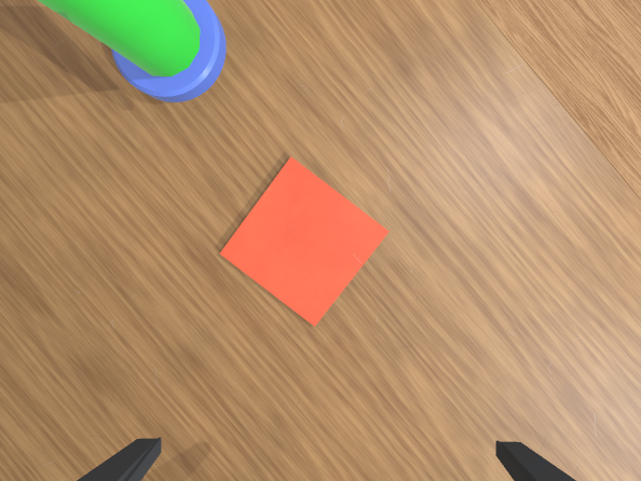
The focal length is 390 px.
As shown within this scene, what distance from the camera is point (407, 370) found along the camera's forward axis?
13.26 inches

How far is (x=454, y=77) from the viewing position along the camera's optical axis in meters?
0.315

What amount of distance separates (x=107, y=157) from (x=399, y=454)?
0.363 metres

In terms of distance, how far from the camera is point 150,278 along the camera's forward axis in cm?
34.4

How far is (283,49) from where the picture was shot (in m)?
0.321

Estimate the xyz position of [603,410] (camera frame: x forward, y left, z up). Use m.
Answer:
(0.329, -0.237, -0.142)

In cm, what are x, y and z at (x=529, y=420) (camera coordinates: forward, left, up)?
(33.4, -17.7, -15.2)

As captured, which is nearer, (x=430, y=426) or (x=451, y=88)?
(x=451, y=88)

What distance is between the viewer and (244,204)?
33.4 cm

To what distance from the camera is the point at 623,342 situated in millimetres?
324

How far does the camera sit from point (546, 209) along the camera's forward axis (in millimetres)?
319

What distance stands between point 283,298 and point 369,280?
75mm

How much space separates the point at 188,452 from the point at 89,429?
9.5cm

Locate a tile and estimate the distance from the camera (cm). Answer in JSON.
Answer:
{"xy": [303, 242], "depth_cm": 32.7}

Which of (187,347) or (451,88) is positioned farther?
(187,347)

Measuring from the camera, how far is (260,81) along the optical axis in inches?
12.78

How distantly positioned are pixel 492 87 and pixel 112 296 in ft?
1.208
